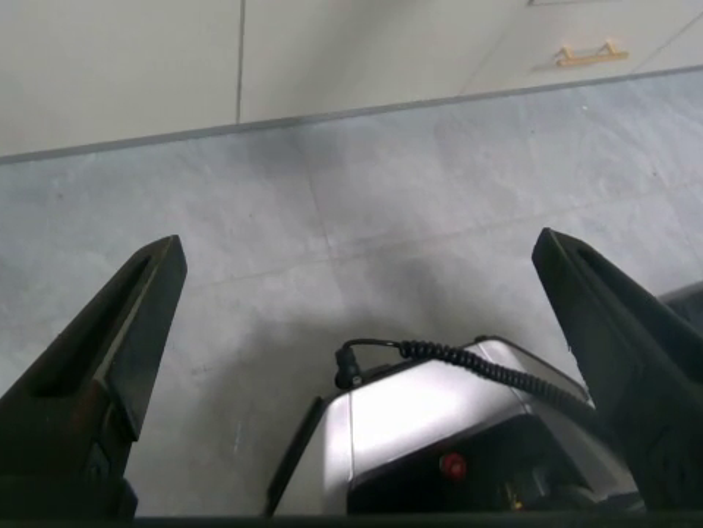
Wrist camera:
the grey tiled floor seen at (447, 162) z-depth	96.7 centimetres
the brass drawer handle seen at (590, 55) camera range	93.2 centimetres
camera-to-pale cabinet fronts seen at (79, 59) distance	52.1 centimetres
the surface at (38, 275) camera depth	71.8 centimetres
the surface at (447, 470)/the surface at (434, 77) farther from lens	the surface at (434, 77)
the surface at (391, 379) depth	55.8 centimetres
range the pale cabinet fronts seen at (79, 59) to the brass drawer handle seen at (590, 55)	89.4 centimetres
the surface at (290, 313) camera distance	80.3 centimetres
